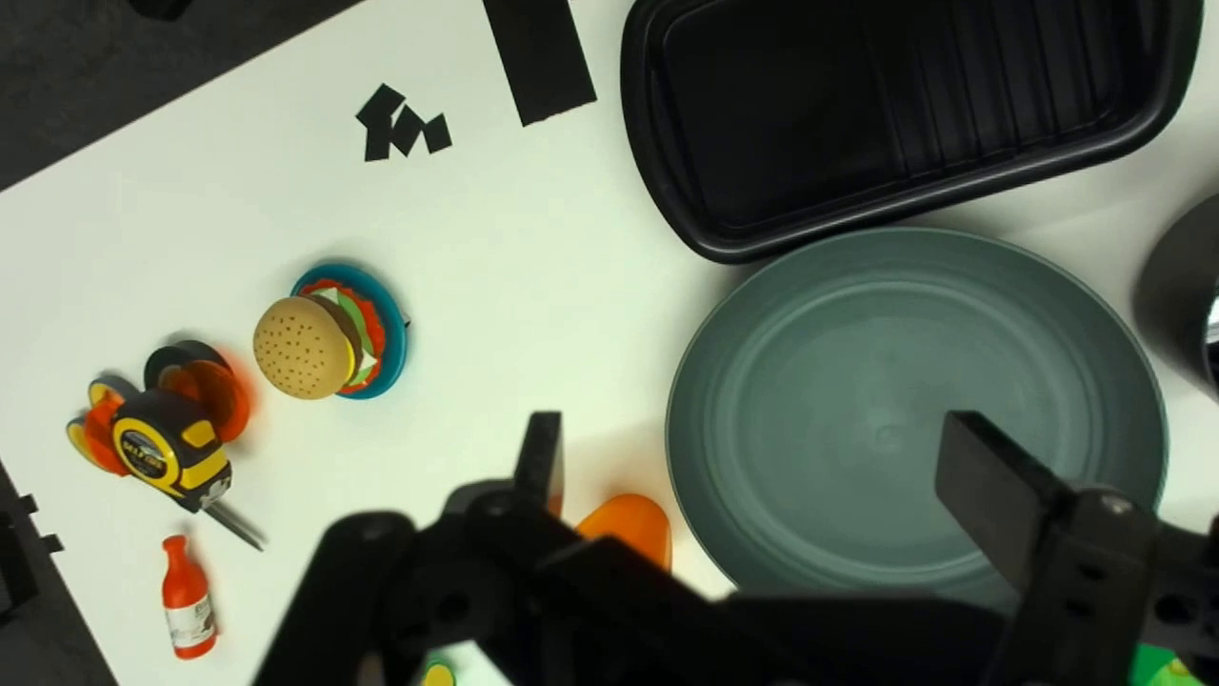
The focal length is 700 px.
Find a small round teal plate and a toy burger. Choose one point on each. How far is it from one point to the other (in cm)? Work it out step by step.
Small round teal plate: at (903, 325), depth ~ 38.9 cm
Toy burger: at (331, 330), depth ~ 43.9 cm
Offset across the image ~ 33.8 cm
Depth offset = 43.9 - 38.9 = 5.0 cm
Straight-line distance = sqrt(offset across the image**2 + depth offset**2) = sqrt(33.8**2 + 5.0**2) = 34.2 cm
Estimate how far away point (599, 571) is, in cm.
9.2
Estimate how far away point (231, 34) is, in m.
1.345
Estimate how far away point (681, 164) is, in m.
0.386
